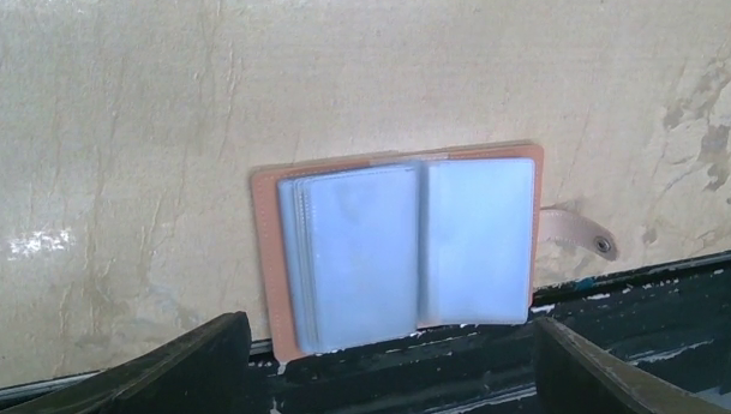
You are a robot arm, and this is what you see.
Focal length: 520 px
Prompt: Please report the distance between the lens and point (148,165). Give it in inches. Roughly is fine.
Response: I'd estimate 9 inches.

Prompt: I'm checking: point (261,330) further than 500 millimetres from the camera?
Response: no

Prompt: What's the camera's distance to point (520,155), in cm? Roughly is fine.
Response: Estimated at 29 centimetres.

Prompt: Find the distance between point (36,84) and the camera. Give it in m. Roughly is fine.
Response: 0.22 metres, roughly.

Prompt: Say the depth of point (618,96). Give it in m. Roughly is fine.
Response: Depth: 0.30 metres.

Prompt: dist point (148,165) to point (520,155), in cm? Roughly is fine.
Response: ~19 centimetres

